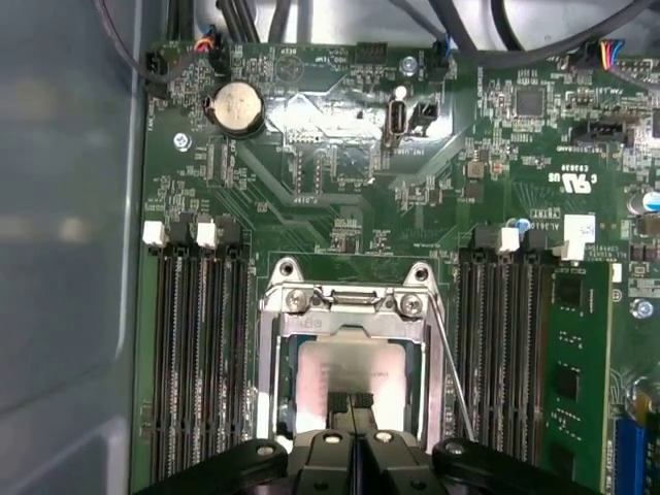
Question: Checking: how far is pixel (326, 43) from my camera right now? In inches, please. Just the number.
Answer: 7.3

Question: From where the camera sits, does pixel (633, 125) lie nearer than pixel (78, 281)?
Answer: no

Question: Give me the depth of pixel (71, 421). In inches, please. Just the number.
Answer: 5.3

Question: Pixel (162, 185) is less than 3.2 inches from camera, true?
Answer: no

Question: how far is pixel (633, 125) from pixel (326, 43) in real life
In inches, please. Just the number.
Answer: 5.4

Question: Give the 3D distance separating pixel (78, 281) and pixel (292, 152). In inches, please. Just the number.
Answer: 3.7

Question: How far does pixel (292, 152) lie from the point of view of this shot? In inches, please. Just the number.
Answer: 6.8

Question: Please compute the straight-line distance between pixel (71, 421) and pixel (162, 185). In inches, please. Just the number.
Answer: 3.7

